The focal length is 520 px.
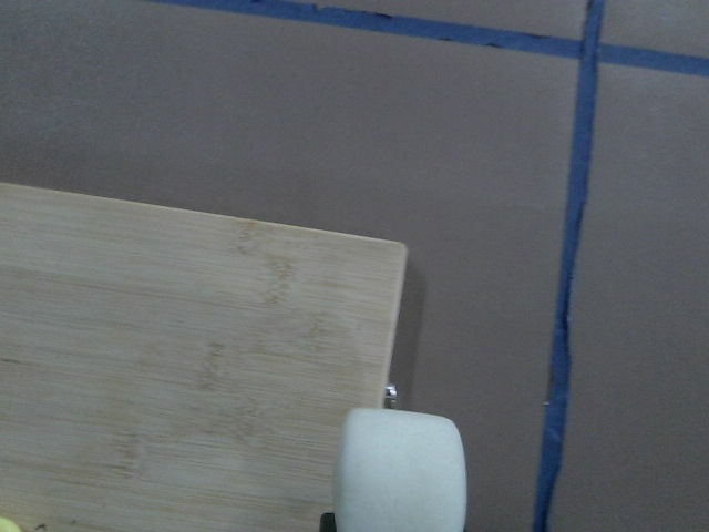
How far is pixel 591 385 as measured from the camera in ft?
0.753

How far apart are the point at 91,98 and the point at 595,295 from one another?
0.254 m

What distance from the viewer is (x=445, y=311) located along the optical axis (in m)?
0.232

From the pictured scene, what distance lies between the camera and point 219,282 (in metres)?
0.217

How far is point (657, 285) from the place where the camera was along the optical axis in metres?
0.237

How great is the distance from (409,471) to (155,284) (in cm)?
13.6

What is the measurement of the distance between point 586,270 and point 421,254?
77 mm

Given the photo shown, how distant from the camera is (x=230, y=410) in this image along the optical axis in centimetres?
20.9

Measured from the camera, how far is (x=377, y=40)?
0.253 meters

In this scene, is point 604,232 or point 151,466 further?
point 604,232

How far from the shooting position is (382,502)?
131mm

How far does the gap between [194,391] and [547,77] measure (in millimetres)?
219

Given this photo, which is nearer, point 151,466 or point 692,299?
point 151,466

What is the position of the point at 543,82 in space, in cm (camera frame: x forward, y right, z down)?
(25.1, 9.2, -9.1)

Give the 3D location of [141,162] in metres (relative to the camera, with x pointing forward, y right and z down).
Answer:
(0.241, -0.100, -0.050)

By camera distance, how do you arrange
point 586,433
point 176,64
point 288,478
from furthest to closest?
1. point 176,64
2. point 586,433
3. point 288,478

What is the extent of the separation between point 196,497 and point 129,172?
0.147 metres

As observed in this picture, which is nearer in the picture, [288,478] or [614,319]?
[288,478]

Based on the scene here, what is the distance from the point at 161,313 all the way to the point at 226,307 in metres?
0.027

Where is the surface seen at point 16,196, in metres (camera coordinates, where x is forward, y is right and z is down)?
(0.222, -0.147, -0.031)

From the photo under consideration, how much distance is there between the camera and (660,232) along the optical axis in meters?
0.241

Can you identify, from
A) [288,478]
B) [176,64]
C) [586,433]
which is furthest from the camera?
[176,64]

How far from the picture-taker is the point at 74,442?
0.678 feet
